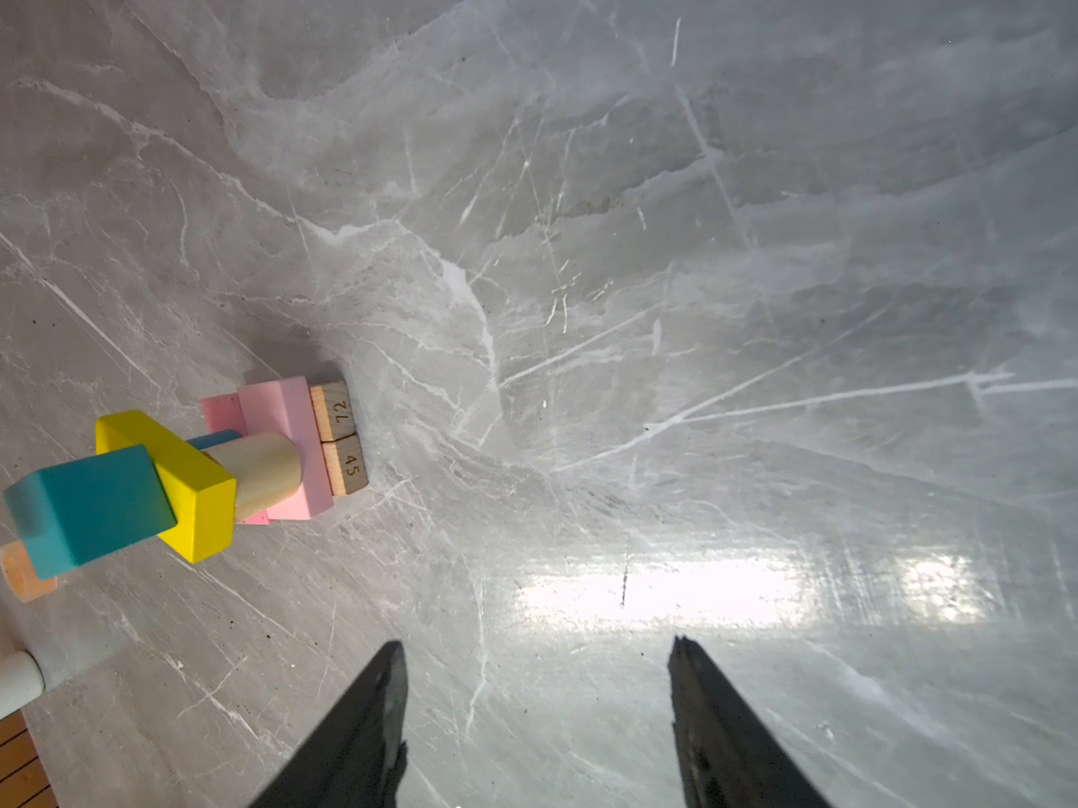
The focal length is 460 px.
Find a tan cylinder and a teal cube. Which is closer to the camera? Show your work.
Tan cylinder: pixel (262, 460), depth ≈ 19.0 cm
Teal cube: pixel (88, 506), depth ≈ 14.9 cm
Depths: 14.9 < 19.0
Answer: teal cube
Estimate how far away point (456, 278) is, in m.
0.188
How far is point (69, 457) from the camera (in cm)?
36.0
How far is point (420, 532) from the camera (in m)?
0.223
